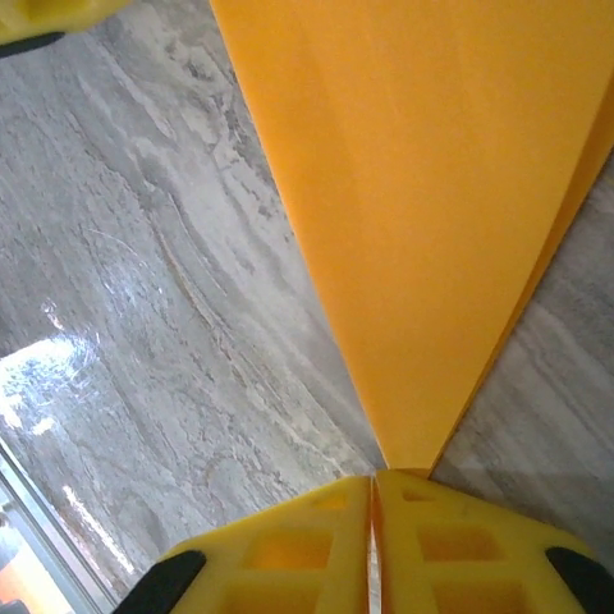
Find the paper. Give the pixel, then the depth in millimetres. (Use "skip" if it's out of view.)
Answer: (435, 192), 68 millimetres
